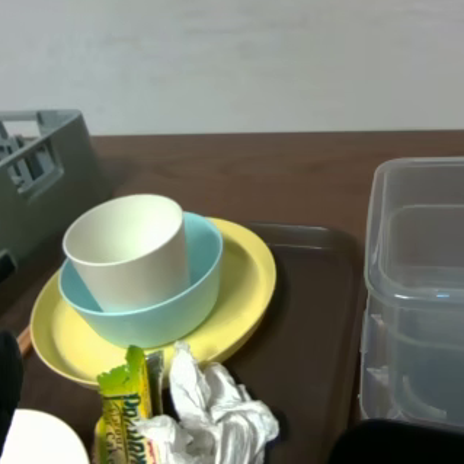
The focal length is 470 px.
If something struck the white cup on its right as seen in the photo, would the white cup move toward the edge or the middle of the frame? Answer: The edge
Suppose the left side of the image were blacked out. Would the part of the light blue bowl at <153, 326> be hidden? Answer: Yes
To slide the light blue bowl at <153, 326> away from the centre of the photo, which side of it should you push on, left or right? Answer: Right
